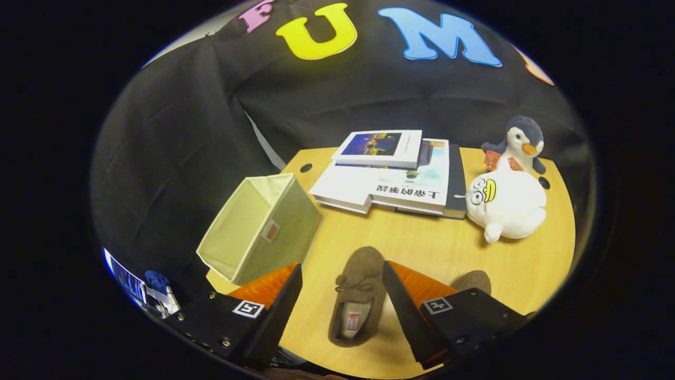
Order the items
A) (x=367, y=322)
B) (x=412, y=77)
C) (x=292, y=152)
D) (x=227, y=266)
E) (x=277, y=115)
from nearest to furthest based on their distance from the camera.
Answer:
(x=367, y=322), (x=227, y=266), (x=412, y=77), (x=277, y=115), (x=292, y=152)

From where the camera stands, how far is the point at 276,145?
922mm

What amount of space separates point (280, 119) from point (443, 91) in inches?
28.94

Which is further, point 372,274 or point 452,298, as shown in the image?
point 372,274

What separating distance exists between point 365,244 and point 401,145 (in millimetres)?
290

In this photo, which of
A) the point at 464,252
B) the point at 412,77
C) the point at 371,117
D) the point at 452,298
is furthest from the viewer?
the point at 371,117

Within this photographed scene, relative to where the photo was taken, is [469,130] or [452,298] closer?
[452,298]

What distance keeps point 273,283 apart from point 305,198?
29.8 cm

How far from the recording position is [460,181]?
338 millimetres

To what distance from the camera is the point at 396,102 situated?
1.610ft

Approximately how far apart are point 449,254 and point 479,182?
17.6 centimetres

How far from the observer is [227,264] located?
34.9 centimetres

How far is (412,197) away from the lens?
12.76 inches

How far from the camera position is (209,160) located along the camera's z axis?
0.67 metres

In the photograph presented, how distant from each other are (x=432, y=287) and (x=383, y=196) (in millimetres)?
277

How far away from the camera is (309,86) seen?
1.819 feet

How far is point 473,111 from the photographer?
1.221 feet

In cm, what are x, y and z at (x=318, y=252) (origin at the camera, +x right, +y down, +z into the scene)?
(-5.8, 14.9, 38.2)

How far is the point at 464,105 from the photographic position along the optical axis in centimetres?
37.5

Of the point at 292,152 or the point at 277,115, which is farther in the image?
the point at 292,152

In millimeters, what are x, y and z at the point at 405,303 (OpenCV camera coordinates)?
(38, 75, 82)

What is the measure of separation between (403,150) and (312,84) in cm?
48.5

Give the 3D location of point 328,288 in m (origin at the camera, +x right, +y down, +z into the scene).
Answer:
(-0.031, 0.216, 0.307)
